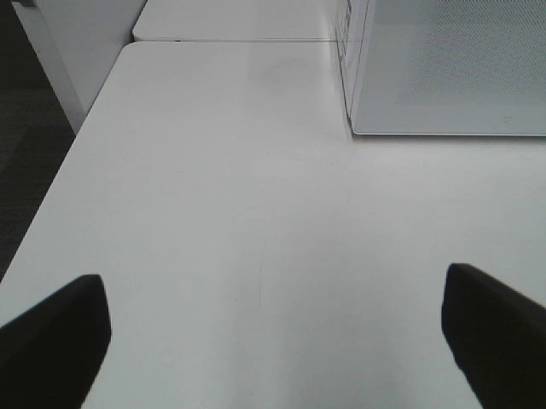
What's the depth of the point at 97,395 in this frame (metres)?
The depth is 0.336 m.
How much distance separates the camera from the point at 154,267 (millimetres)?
Somewhere near 415 mm.
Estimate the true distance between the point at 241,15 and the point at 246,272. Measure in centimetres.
About 53.2 cm.
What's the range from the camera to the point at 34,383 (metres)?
About 0.086 m.
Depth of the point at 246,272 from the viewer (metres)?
About 0.408 m.
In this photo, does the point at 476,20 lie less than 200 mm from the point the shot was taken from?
No.
